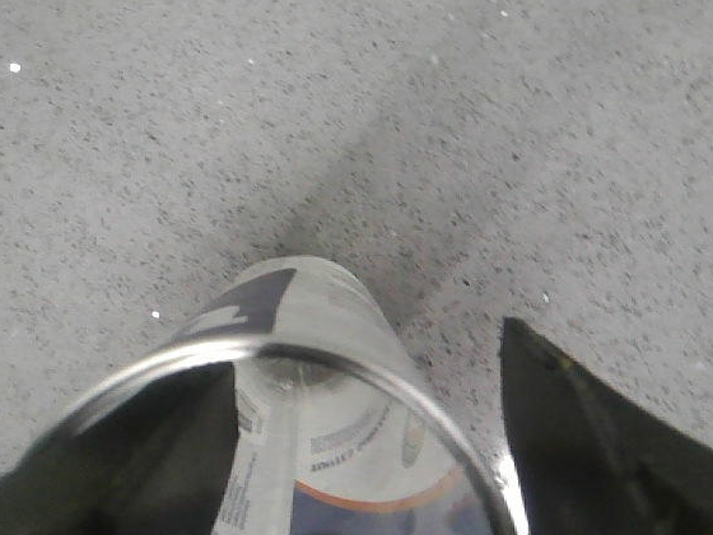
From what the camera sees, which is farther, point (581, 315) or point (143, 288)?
point (143, 288)

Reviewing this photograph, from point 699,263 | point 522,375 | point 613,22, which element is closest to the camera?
point 522,375

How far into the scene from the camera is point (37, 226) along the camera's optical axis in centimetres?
33.6

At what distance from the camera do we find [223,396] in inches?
4.54

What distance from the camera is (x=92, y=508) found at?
75 mm

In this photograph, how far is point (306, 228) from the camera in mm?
316

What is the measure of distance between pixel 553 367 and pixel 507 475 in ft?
0.68

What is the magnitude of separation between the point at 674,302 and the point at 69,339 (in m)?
0.29

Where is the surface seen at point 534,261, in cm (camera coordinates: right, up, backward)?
(8.5, 0.3, -30.0)

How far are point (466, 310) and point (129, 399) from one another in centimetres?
22.2

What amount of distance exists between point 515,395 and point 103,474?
2.70 inches

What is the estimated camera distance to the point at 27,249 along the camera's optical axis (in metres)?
0.33

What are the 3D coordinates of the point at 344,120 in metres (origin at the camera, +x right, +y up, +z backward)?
(-0.006, 0.077, -0.322)

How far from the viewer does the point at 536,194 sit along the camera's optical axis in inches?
11.97

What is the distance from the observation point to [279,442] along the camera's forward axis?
0.559 feet

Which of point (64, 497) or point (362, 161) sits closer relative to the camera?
point (64, 497)

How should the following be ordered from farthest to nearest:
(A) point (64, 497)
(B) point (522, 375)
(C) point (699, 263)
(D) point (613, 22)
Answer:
1. (D) point (613, 22)
2. (C) point (699, 263)
3. (B) point (522, 375)
4. (A) point (64, 497)

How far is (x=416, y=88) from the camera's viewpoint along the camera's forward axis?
0.32 m

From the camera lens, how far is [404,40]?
32.4 centimetres

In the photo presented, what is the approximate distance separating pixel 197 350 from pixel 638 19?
0.980ft

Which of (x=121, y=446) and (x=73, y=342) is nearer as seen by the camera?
(x=121, y=446)

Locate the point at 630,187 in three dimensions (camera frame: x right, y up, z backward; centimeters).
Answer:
(13.2, 3.8, -29.9)

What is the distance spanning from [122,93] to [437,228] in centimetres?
18.7
